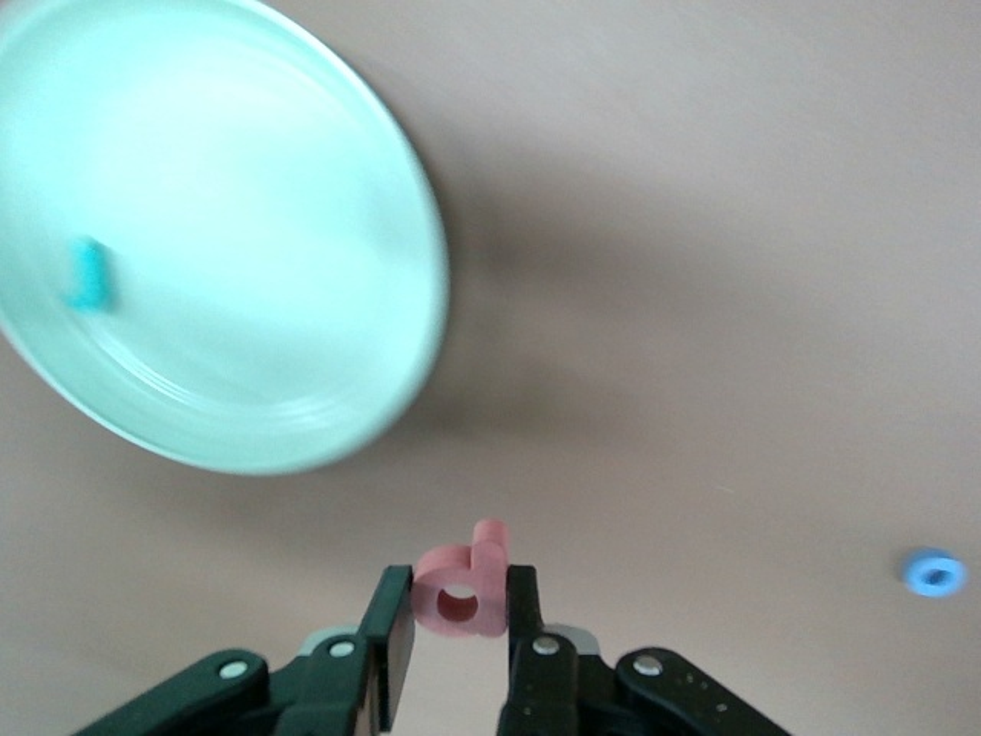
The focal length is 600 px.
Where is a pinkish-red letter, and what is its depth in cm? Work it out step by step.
Location: (465, 580)
Edge pixels: (412, 575), (507, 579)
Size in pixels = √((507 - 412)² + (579 - 575)²) = 95 px
Physical size ≈ 2.4 cm
Distance from the camera = focal length × physical size / size in pixels = 600 × 2.4 / 95 = 15.2 cm
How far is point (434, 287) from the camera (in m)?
0.234
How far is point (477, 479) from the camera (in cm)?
29.5
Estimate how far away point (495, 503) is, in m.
0.300
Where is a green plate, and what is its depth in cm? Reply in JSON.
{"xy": [370, 183], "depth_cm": 23.6}
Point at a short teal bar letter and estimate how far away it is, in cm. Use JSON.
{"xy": [92, 275], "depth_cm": 25.7}
